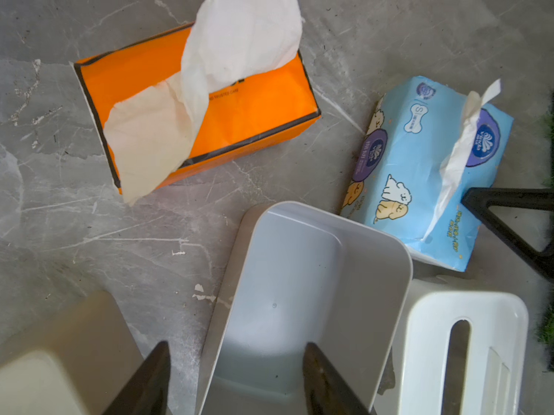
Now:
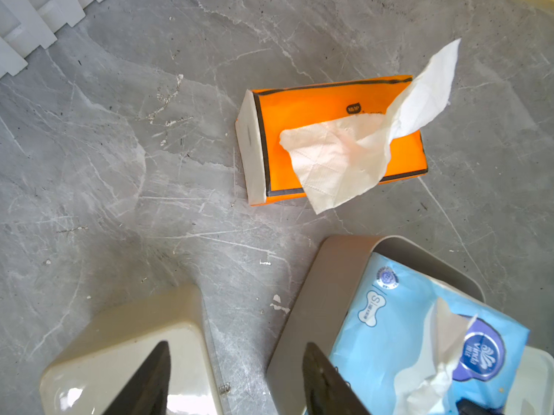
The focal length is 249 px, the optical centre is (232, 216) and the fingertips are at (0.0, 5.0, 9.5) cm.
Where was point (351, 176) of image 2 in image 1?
[178, 146]
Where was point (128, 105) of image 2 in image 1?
out of view
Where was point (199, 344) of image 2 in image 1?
[55, 372]
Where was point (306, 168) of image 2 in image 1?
[127, 148]
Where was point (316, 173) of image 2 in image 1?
[139, 152]
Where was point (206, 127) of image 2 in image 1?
[80, 115]
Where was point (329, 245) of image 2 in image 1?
[246, 220]
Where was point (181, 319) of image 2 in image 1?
[32, 348]
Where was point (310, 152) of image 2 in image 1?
[132, 127]
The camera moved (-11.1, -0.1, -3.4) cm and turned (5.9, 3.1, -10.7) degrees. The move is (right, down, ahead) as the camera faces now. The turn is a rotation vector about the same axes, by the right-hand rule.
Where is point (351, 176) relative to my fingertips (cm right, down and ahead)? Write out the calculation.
In image 1: (178, 146)
Lens distortion: small
Without the rotation = (178, 146) rotated by (-5.9, -3.1, 10.7) degrees = (177, 162)
Shift in x = 177 − 351 = -174 px
Pixels from centre = 177 − 232 = -55 px
Depth = (focal length × move right − pixels from centre × move ahead) / shift = (249 × (-11.1) − (-55) × (-3.4)) / (-174) = (-2763.9 − 187) / (-174) = -2950.9 / (-174) = 17.0 cm
Right of the camera = (x − centre x) × depth / focal length = (351 − 232) × 17.0 / 249 = 8.1 cm
Down from the camera = (y − centre y) × depth / focal length = (176 − 216) × 17.0 / 249 = -2.7 cm
From the fingertips = (right, down, depth) − fingertips = (8.1, -2.7, 17.0) − (0.0, 5.0, 9.5) = (8.1, -7.7, 7.5) cm
Would closing now pinch that exact spot? no
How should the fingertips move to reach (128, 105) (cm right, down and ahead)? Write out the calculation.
In image 1: out of view, so can't triangulate
Depth by eye ≈ 25.9 cm
Right of the camera ≈ -10.8 cm
Down from the camera ≈ -10.9 cm
From the fingertips = (right, down, depth) − fingertips = (-10.8, -10.9, 25.9) − (0.0, 5.0, 9.5) = (-10.8, -15.9, 16.4) cm
Would closing now pinch that exact spot? no
